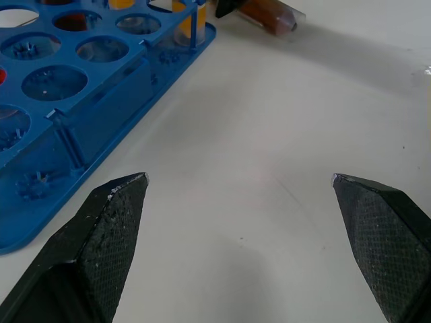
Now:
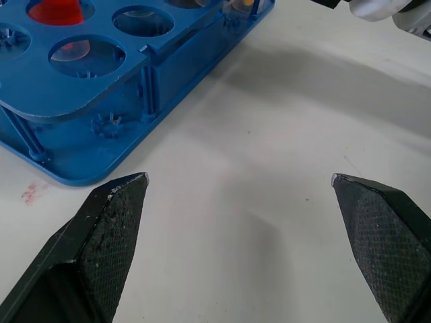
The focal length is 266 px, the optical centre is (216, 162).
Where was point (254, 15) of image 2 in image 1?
[193, 48]
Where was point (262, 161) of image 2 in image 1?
[195, 203]
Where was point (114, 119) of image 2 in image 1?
[42, 177]
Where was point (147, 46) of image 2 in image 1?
[55, 111]
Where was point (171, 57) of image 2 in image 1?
[88, 113]
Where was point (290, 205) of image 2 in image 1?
[220, 249]
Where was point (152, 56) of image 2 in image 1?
[63, 119]
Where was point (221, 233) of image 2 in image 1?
[147, 288]
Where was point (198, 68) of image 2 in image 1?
[129, 113]
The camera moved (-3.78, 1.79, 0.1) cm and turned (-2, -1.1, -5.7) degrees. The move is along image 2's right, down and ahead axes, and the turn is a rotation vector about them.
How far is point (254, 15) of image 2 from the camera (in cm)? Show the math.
Match in image 1: (193, 48)
Lens distortion: small
With the camera's turn undone = (193, 48) rotated by (2, 1.1, 5.7) degrees = (210, 35)
Parallax in x = 210 - 254 = -44 px
Pixels from centre = 210 - 216 = -6 px
Depth = (focal length * move right - pixels from centre * move ahead) / parallax = (266 * (-3.78) - (-6) * 0.1) / (-44) = (-1005.48 - (-0.6)) / (-44) = -1004.88 / (-44) = 22.8 cm
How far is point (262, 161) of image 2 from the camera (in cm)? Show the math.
Match in image 1: (195, 203)
Lens distortion: small
With the camera's turn undone = (195, 203) rotated by (2, 1.1, 5.7) degrees = (197, 191)
Parallax in x = 197 - 262 = -65 px
Pixels from centre = 197 - 216 = -19 px
Depth = (focal length * move right - pixels from centre * move ahead) / parallax = (266 * (-3.78) - (-19) * 0.1) / (-65) = (-1005.48 - (-1.9)) / (-65) = -1003.58 / (-65) = 15.4 cm
